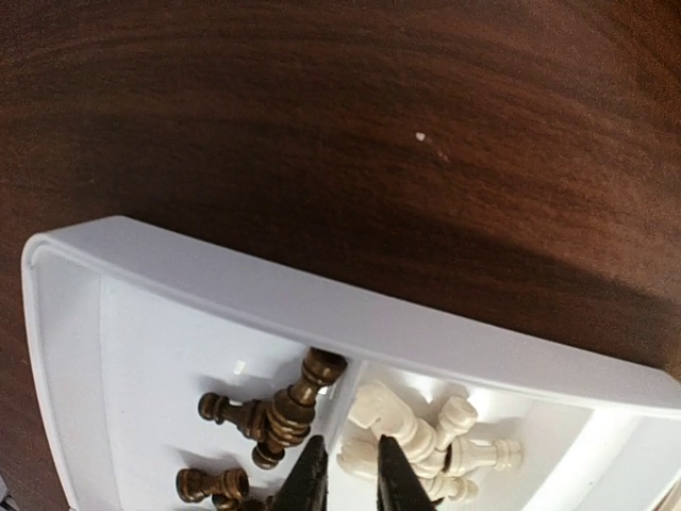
### how far away is the spot at pixel (293, 433) from the camera in this shot
(in millimetres) Answer in JSON.
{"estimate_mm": 115}

### how far away is the spot at pixel (155, 378) from the camera in this shot
(in millimetres) Answer in JSON.
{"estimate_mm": 128}

### how far away is the spot at pixel (633, 448) from the camera in this shot
(in millimetres) Answer in JSON.
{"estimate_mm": 125}

### how far away is the spot at pixel (42, 343) from the camera in this shot
(in millimetres) Answer in JSON.
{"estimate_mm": 90}

### how far away is the spot at pixel (554, 417) from the camera in this shot
(in millimetres) Answer in JSON.
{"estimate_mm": 128}

### how far away is the spot at pixel (558, 291) from the camera in this shot
(in millimetres) Answer in JSON.
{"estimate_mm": 118}

